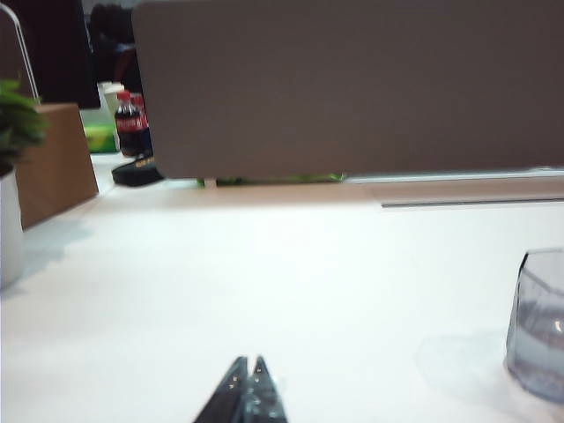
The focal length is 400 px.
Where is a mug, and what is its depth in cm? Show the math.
Position in the image: (540, 330)
Edge pixels: (534, 250), (534, 395)
Apparent span = 395 - 250 = 145 px
True span ~ 11.9 cm
Distance = focal length * true span / apparent span = 400 * 11.9 / 145 = 32.8 cm
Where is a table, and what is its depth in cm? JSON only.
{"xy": [264, 291], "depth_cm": 48.2}
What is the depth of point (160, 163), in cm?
82.6
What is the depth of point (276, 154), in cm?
81.1
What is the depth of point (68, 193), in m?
0.750
